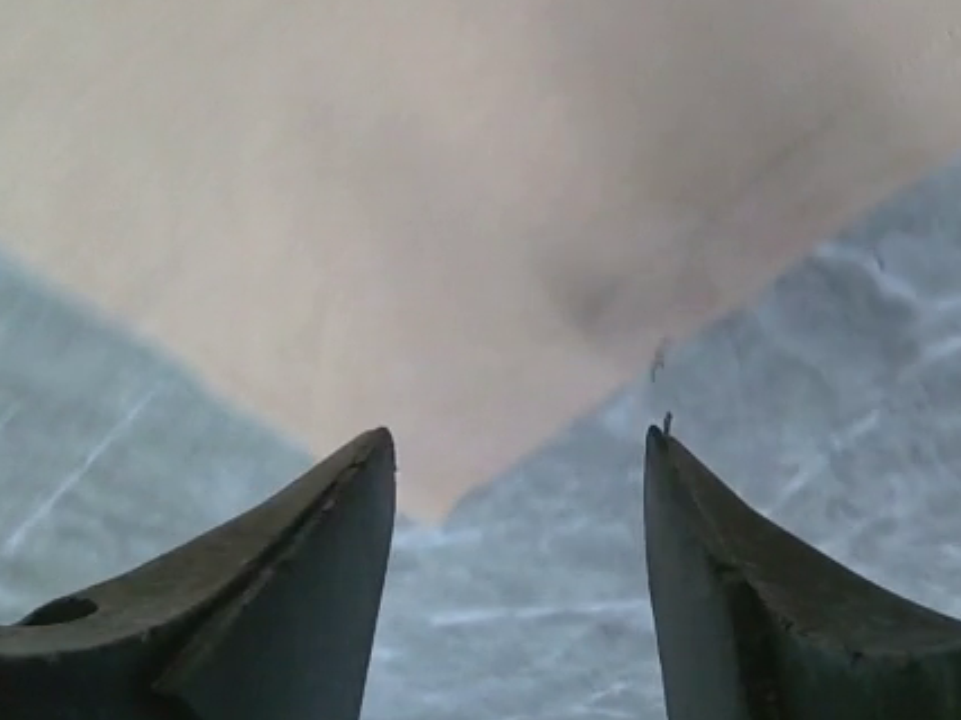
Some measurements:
Input: How far is the tan cloth at (417, 111) from my fingertips in centimeters? Tell me briefly.
Output: Measured from the fingertips, the tan cloth at (417, 111) is 7.5 cm away.
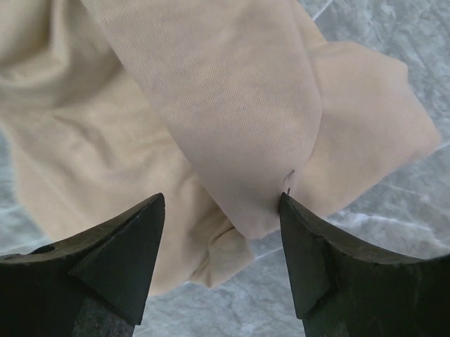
Input: How far is the tan cloth at (272, 109) from my fingertips in centimeters? Tell me briefly.
Output: Measured from the fingertips, the tan cloth at (272, 109) is 6.3 cm away.
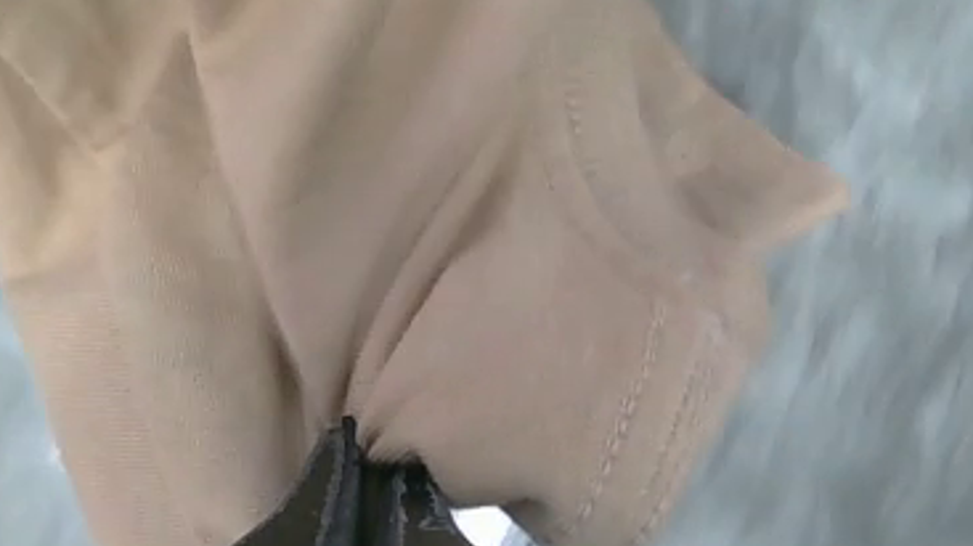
Input: How far is the tan cloth at (335, 120) from my fingertips in centimeters? Tell me briefly.
Output: Measured from the fingertips, the tan cloth at (335, 120) is 5.4 cm away.
